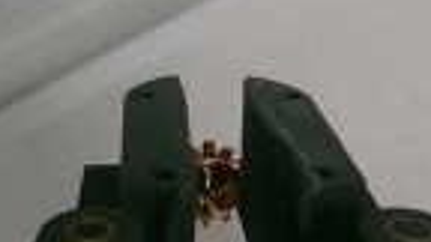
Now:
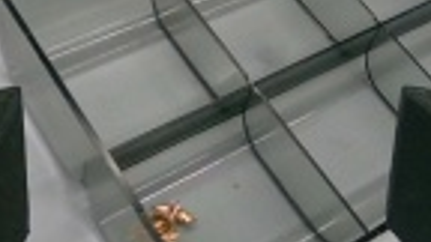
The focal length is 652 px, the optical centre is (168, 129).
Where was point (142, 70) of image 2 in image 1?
out of view
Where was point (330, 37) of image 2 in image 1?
out of view
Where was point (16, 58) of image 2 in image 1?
out of view
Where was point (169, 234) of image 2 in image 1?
out of view
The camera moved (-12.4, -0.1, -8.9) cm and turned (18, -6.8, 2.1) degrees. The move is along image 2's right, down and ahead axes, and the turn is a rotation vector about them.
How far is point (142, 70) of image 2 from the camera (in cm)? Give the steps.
In image 1: out of view, so can't triangulate
Depth ≈ 23.5 cm
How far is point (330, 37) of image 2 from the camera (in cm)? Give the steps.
In image 1: out of view, so can't triangulate
Depth ≈ 25.6 cm
